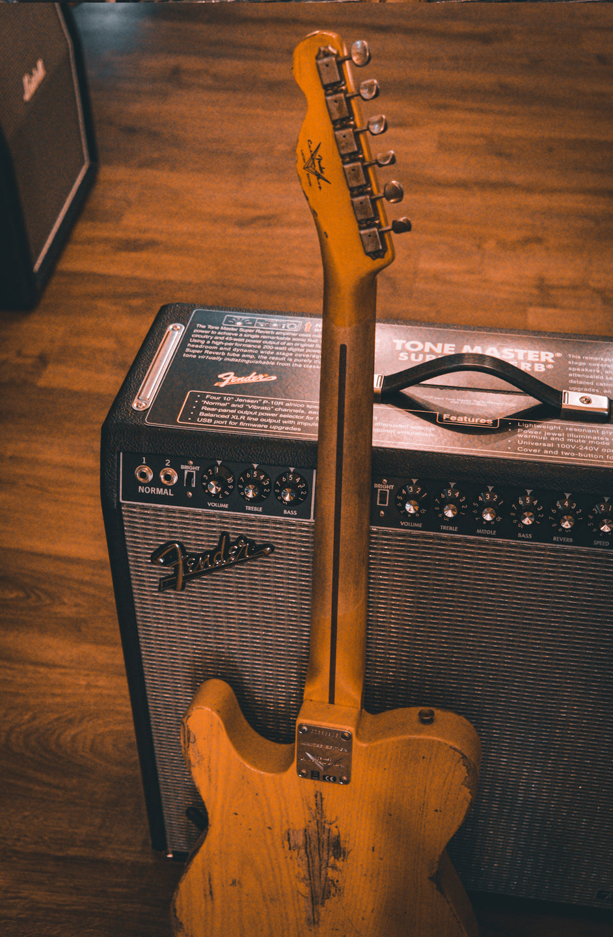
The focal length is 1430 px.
Q: Compute the depth of point (332, 62) in camera coordinates.
A: 121 centimeters
Q: Estimate the camera's range to the fender logo badge.
A: 153 centimeters
Q: For this image, determine the depth of the amplifier control panel at (217, 485).
A: 148 centimeters
Q: For this image, determine the depth of the guitar headstock.
A: 126 centimeters
Q: the camera and the guitar neck at (340, 351) more than 200 centimeters apart?
A: no
Q: nearer the camera? point (187, 459) or point (123, 739)
A: point (187, 459)
